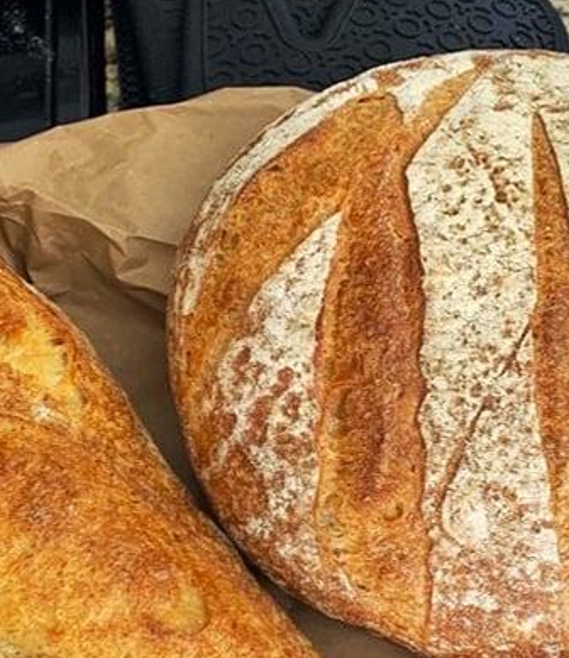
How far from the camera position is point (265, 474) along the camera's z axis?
66 cm

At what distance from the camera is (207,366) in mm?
699

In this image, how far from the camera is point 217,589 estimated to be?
632 mm

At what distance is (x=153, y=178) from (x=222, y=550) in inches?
10.5

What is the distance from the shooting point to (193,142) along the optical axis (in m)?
0.84

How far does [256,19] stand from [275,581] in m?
0.42

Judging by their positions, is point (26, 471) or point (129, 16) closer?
point (26, 471)

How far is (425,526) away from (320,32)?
0.42 m

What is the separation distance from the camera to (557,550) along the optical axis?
621 mm

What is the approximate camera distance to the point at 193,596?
0.62m

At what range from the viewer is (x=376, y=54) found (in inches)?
35.6

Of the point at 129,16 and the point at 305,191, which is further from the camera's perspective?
the point at 129,16

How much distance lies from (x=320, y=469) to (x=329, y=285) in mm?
99

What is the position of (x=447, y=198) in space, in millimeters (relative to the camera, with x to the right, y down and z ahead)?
(85, -67, 688)

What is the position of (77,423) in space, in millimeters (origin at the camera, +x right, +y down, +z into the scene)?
(-109, 50, 682)

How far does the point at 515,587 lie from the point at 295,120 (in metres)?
0.30

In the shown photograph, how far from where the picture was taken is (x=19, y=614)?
595 millimetres

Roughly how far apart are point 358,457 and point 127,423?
0.46ft

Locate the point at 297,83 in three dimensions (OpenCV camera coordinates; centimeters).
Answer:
(1, -16, 89)

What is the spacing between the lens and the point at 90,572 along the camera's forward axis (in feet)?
1.98
